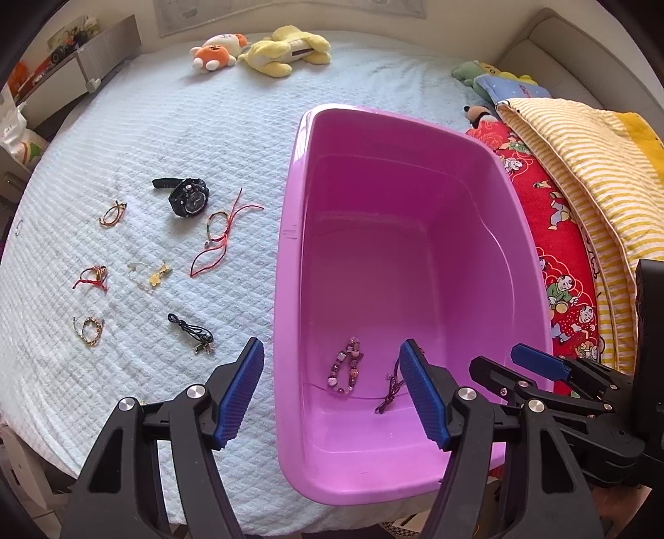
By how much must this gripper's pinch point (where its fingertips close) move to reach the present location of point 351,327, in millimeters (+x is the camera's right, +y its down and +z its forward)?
(26, 32, 208)

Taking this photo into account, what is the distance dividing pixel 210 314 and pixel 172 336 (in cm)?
6.8

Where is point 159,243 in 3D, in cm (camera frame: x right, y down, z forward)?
(-27.2, -5.4, 33.3)

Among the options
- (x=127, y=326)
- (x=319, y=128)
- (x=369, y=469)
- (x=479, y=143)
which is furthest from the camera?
(x=127, y=326)

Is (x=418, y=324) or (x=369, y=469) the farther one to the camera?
(x=418, y=324)

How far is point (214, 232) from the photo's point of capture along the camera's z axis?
1.161 ft

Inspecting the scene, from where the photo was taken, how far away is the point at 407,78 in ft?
1.946

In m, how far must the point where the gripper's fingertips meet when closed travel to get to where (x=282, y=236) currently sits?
0.081

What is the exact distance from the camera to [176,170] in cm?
38.0

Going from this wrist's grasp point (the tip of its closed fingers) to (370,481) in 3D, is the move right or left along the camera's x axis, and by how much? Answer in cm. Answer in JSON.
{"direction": "right", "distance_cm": 2.6}

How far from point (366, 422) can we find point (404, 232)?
0.294 meters

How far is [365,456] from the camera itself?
0.570 ft

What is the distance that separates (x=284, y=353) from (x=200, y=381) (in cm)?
22.3

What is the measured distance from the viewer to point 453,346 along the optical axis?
1.067ft

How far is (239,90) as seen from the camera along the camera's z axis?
1.552ft

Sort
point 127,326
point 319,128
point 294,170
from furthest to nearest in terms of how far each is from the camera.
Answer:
point 127,326
point 319,128
point 294,170

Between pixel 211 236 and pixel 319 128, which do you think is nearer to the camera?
pixel 319 128

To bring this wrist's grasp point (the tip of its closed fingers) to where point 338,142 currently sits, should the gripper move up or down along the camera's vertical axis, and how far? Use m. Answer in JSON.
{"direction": "up", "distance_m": 0.189}

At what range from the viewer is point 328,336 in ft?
1.081

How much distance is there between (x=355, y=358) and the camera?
32.2 centimetres

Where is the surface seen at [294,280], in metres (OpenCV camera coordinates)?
(-0.024, 0.002, 0.160)

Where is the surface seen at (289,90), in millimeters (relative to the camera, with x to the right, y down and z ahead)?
(-104, -456, 490)

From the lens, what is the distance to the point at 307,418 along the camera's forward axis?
28.5 centimetres

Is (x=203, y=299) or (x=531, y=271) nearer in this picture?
(x=531, y=271)

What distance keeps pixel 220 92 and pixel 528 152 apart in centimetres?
67.3

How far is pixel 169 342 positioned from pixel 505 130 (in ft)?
2.072

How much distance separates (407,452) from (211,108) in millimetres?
696
